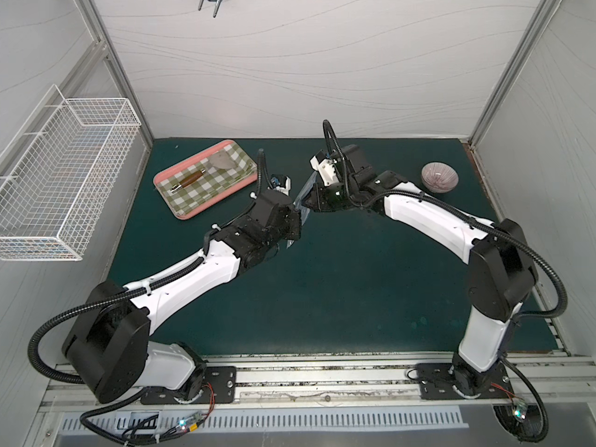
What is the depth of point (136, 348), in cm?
41.5
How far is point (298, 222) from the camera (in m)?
0.75
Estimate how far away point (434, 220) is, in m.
0.55
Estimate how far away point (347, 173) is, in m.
0.70
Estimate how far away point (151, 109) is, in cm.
115.1
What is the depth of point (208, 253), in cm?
55.1
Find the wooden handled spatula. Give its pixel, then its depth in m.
(220, 159), 1.157 m
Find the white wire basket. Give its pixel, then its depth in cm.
(74, 151), 77.0 cm
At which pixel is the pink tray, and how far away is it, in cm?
(188, 187), 109.3 cm
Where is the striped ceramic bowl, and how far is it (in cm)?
(438, 177), 111.6 cm
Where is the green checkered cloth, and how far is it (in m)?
(213, 174), 1.132 m
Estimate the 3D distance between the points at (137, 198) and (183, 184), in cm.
14.8
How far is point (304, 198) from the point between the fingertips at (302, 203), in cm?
2.7
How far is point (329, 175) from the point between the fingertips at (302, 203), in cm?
10.7
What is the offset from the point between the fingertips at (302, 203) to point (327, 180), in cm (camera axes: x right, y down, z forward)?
5.7, -5.8, -7.4
